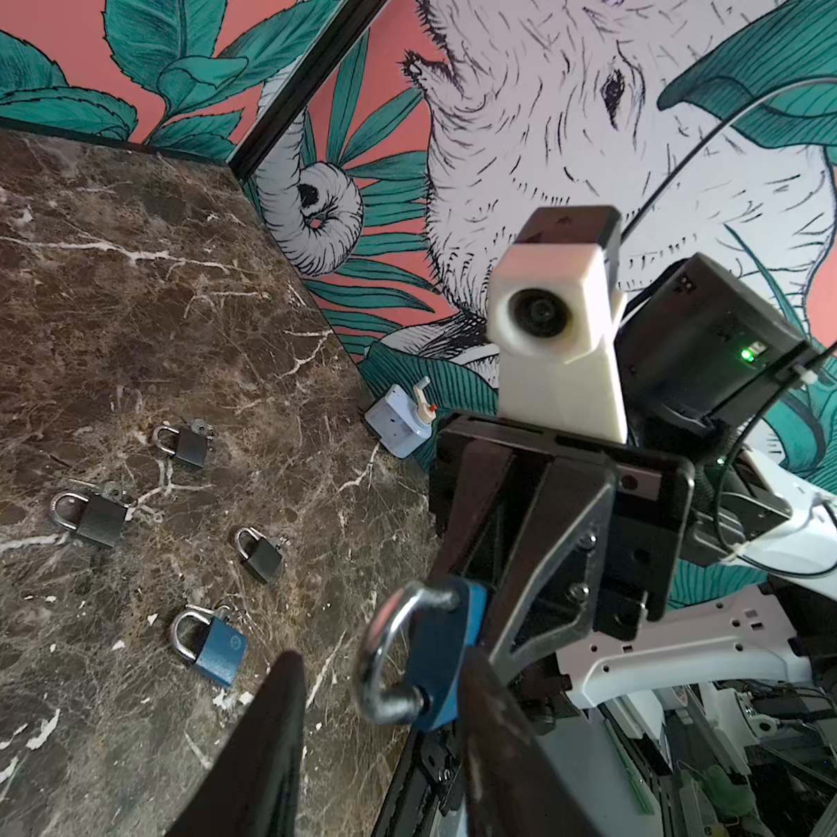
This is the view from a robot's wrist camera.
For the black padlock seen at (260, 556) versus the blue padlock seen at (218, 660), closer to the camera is the blue padlock.
